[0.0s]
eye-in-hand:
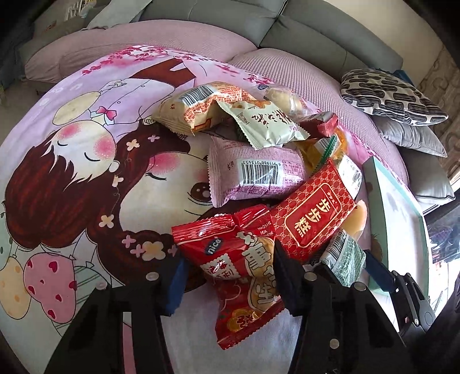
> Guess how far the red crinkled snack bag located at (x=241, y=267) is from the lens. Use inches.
The photo places the red crinkled snack bag located at (x=241, y=267) at a depth of 3.8 inches.
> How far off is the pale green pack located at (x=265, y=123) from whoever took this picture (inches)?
Looking through the camera, the pale green pack located at (x=265, y=123) is about 5.8 inches away.
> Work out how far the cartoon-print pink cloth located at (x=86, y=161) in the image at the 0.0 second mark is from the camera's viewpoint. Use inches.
The distance between the lens and the cartoon-print pink cloth located at (x=86, y=161) in the image at the 0.0 second mark is 4.7 inches.
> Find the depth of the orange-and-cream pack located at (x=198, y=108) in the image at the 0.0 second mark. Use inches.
The camera is separated from the orange-and-cream pack located at (x=198, y=108) in the image at the 0.0 second mark by 5.3 inches.
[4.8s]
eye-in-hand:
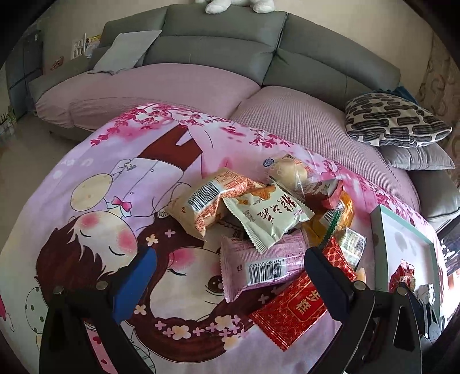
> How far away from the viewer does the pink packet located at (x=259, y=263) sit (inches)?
The photo places the pink packet located at (x=259, y=263) at a depth of 5.7 inches.
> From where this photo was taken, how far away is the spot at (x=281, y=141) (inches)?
Seen from the camera, the spot at (x=281, y=141) lies at a depth of 13.0 inches.
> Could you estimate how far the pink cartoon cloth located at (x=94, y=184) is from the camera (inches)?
The z-distance from the camera to the pink cartoon cloth located at (x=94, y=184) is 7.3 inches.
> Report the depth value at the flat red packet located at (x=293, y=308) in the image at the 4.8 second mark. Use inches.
The flat red packet located at (x=293, y=308) in the image at the 4.8 second mark lies at roughly 5.3 inches from the camera.
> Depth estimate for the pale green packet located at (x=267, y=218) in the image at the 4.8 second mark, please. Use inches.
Looking through the camera, the pale green packet located at (x=267, y=218) in the image at the 4.8 second mark is about 6.6 inches away.
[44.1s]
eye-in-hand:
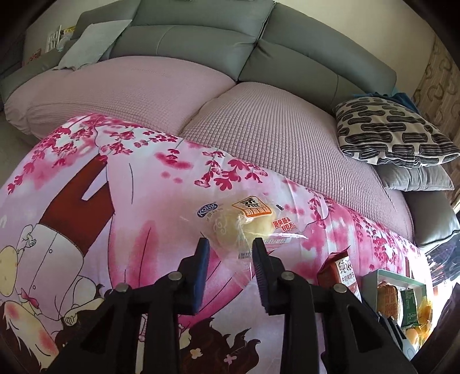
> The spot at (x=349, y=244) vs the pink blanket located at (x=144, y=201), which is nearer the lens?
Of the spot at (x=349, y=244) and the pink blanket located at (x=144, y=201), the lower depth value goes to the pink blanket located at (x=144, y=201).
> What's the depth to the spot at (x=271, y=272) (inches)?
Measured from the camera, the spot at (x=271, y=272) is 3.2 inches away.
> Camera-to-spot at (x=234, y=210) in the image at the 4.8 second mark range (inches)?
The spot at (x=234, y=210) in the image at the 4.8 second mark appears at a camera distance of 6.7 inches.
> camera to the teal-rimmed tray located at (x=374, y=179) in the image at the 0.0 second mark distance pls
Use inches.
The teal-rimmed tray located at (x=374, y=179) in the image at the 0.0 second mark lies at roughly 8.2 inches from the camera.
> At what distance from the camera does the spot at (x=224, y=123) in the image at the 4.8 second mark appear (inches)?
In camera coordinates, the spot at (x=224, y=123) in the image at the 4.8 second mark has a depth of 13.4 inches.
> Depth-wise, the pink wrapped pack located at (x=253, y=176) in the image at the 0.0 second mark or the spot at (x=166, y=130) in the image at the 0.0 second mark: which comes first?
Between the pink wrapped pack located at (x=253, y=176) in the image at the 0.0 second mark and the spot at (x=166, y=130) in the image at the 0.0 second mark, the lens is nearest to the pink wrapped pack located at (x=253, y=176) in the image at the 0.0 second mark.
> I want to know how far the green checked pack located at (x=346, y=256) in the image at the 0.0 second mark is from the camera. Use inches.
The distance between the lens and the green checked pack located at (x=346, y=256) in the image at the 0.0 second mark is 5.0 inches.
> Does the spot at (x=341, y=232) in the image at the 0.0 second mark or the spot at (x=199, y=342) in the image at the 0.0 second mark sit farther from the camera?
Given the spot at (x=341, y=232) in the image at the 0.0 second mark and the spot at (x=199, y=342) in the image at the 0.0 second mark, the farther one from the lens is the spot at (x=341, y=232) in the image at the 0.0 second mark.
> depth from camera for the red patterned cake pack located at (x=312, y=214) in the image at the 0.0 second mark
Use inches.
Relative to the camera, the red patterned cake pack located at (x=312, y=214) in the image at the 0.0 second mark sits at a depth of 5.4 inches.
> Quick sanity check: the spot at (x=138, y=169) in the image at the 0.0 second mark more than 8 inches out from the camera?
No.
